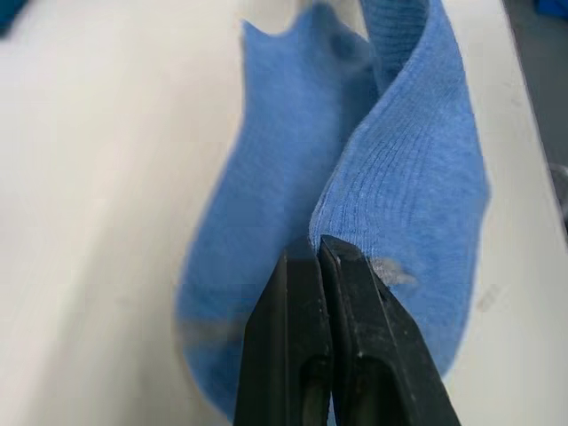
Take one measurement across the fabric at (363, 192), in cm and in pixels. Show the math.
Actual size ~ 11.7 cm
Edge pixels: (199, 227), (482, 167)
Size in the image = sqrt((482 - 199)**2 + (227 - 167)**2) = 289 px
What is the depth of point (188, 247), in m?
0.134
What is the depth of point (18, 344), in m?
0.116
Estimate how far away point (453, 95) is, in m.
0.134
